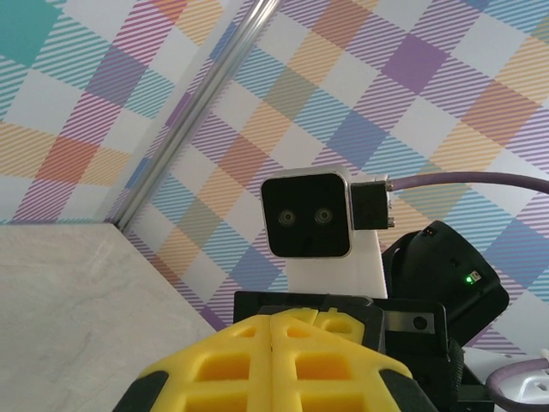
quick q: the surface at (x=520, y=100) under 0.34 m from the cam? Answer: No.
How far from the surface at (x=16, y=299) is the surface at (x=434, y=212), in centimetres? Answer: Just about 68.7 cm.
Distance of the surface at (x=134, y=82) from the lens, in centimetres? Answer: Looks like 61.8 cm.
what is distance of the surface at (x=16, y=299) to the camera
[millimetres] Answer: Roughly 449 mm.
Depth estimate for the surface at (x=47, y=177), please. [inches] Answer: Depth: 23.4 in.
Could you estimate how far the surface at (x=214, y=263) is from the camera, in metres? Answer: Maybe 0.770 m.
